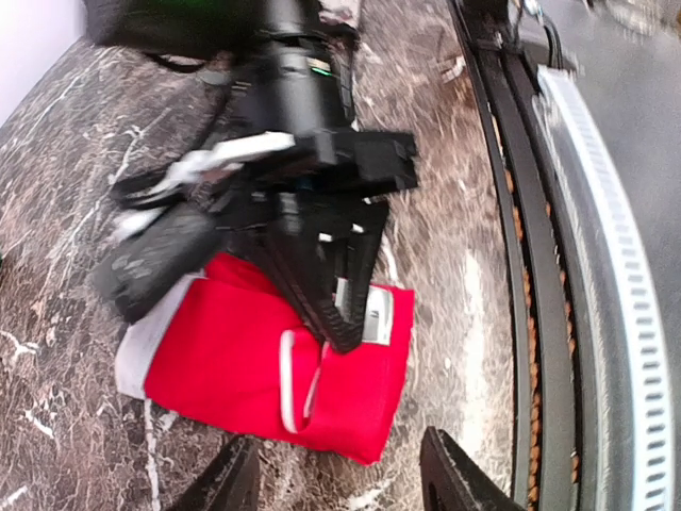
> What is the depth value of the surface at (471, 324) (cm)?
20.7 cm
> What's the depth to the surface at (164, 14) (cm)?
10.2 cm
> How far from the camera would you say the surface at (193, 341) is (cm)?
19.3 cm
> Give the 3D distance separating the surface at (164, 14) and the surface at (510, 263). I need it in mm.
235 mm
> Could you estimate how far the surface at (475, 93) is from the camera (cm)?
31.1 cm
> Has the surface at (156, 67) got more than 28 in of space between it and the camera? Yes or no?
no
